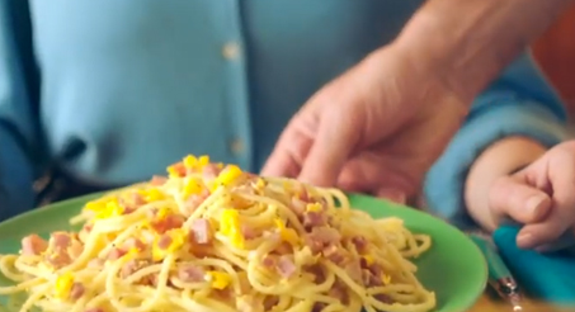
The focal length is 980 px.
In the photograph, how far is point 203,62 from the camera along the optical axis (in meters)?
0.95

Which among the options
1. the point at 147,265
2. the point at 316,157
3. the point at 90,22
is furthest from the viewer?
the point at 90,22

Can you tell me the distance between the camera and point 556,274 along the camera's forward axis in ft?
1.99

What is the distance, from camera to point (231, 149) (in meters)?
0.99

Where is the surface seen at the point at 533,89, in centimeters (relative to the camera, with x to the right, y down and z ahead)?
(24, -6, 96)

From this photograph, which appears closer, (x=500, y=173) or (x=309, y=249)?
(x=309, y=249)

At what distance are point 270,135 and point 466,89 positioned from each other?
0.69 ft

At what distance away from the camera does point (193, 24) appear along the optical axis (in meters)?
0.95

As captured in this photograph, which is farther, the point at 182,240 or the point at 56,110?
the point at 56,110

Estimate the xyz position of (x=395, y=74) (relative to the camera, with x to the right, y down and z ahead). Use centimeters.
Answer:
(9, -7, 84)

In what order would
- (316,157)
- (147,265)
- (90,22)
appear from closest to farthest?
(147,265) < (316,157) < (90,22)

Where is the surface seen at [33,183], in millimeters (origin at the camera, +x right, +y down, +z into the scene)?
(-256, 28, 977)

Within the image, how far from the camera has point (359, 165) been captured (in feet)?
2.80

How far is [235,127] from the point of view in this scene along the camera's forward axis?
3.21ft

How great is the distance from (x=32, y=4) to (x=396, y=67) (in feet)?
1.27

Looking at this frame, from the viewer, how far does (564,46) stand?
2110 millimetres

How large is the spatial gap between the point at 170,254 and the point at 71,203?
0.19m

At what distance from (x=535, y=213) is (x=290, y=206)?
0.52 ft

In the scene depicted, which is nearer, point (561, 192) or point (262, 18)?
point (561, 192)

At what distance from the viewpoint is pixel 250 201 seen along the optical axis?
617 mm

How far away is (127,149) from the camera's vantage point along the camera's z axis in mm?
971

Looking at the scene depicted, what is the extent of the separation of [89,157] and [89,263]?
1.27 feet

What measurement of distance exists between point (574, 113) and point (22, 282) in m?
1.77
